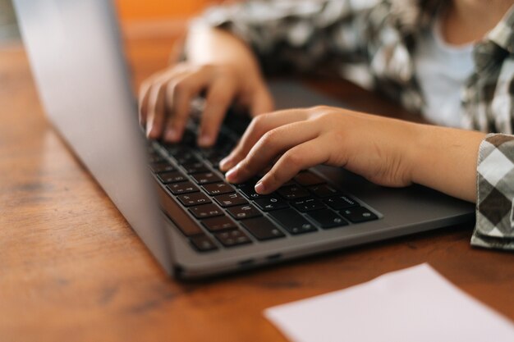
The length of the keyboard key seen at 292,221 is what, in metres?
0.027m

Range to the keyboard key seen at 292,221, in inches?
21.2in

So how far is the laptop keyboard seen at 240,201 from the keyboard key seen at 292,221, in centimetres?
4.2cm

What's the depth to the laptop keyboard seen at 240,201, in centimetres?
56.7cm

